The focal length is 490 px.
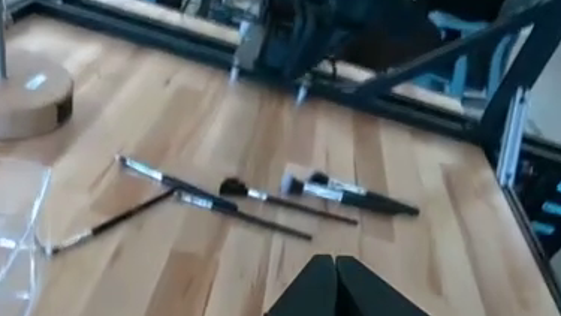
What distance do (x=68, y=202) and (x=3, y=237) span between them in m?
0.064

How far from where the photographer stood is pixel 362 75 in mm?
840

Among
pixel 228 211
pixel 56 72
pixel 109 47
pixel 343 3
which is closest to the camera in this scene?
pixel 343 3

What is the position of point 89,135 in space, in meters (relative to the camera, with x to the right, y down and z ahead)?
(-0.209, -0.024, 0.540)

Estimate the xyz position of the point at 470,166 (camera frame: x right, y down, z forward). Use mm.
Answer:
(288, 14, 724)

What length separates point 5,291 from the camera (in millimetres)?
357

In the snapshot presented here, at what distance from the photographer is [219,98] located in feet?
2.276

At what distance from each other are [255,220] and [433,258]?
0.201 meters

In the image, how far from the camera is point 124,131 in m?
0.566

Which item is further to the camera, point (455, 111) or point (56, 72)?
point (455, 111)

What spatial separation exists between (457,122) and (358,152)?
238 millimetres

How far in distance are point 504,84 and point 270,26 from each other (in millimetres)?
369

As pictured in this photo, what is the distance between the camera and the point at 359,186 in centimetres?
59.7

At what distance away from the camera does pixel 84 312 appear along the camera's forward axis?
0.360m

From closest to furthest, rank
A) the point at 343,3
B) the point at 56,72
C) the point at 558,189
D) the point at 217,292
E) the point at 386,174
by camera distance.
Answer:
the point at 217,292
the point at 343,3
the point at 56,72
the point at 386,174
the point at 558,189

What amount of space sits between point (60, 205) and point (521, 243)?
525mm

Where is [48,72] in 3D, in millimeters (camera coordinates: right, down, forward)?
(-260, -95, 560)

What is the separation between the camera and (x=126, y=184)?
0.490 metres

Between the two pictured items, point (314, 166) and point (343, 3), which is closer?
point (343, 3)

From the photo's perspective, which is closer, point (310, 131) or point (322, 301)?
point (322, 301)

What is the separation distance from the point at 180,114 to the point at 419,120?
0.387 meters

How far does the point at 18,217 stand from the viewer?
1.378 feet

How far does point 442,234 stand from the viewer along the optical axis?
0.562 m
